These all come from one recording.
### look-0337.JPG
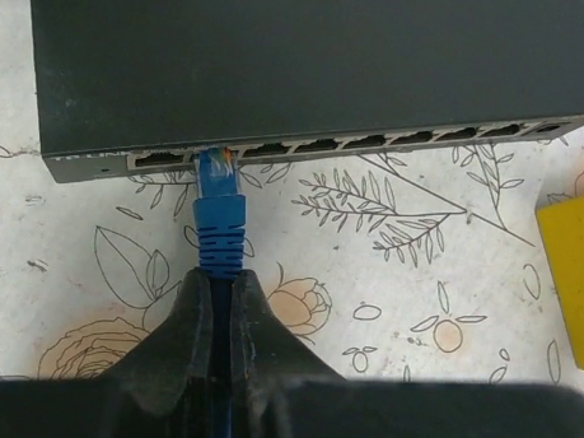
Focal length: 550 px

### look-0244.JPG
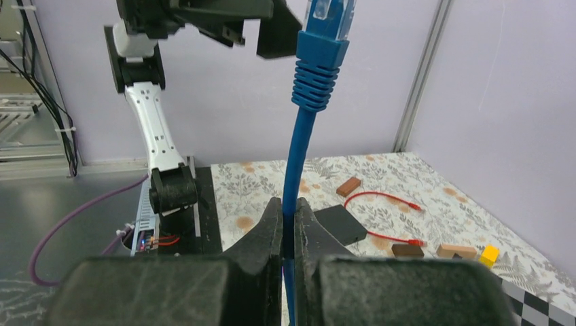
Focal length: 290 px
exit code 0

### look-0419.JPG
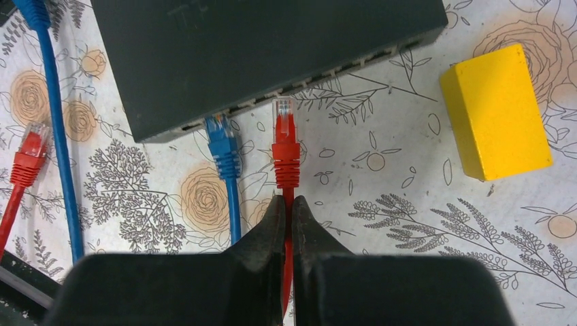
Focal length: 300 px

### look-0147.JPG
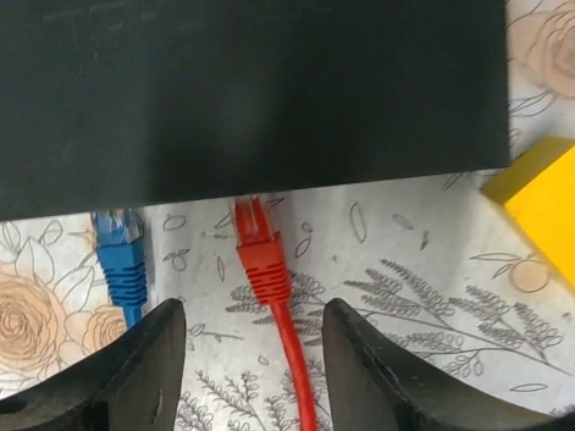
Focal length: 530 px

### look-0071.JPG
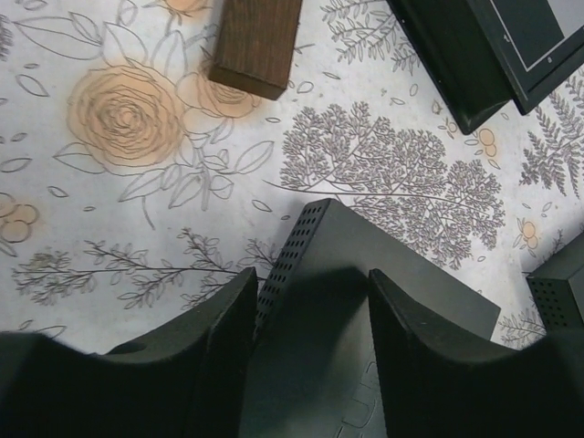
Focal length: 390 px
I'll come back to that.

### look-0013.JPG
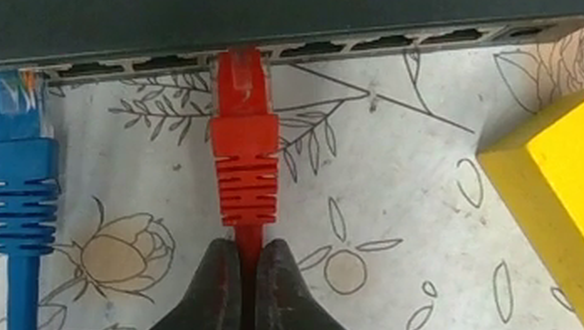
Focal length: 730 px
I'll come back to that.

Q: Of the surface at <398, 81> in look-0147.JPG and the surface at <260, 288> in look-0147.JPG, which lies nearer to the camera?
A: surface at <398, 81> in look-0147.JPG
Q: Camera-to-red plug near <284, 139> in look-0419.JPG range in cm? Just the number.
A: 13.6
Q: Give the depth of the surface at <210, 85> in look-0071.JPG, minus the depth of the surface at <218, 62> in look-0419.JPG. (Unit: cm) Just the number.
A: 2.1
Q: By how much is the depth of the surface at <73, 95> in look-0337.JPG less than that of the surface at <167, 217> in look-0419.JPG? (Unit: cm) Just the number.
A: 5.6
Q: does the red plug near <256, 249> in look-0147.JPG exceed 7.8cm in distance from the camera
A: Yes
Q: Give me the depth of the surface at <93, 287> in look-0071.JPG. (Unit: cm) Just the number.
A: 14.2
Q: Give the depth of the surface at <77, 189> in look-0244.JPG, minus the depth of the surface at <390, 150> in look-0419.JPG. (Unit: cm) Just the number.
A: 54.3
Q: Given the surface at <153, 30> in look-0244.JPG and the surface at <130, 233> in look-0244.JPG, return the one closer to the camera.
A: surface at <153, 30> in look-0244.JPG
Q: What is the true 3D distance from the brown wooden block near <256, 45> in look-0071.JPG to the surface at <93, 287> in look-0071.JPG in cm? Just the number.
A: 10.7
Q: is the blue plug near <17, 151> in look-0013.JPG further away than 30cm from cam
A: No
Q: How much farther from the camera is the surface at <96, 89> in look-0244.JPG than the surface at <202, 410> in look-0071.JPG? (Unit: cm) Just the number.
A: 62.0
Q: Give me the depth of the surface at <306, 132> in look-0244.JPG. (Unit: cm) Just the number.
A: 9.9
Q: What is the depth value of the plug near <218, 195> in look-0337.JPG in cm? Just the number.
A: 13.5
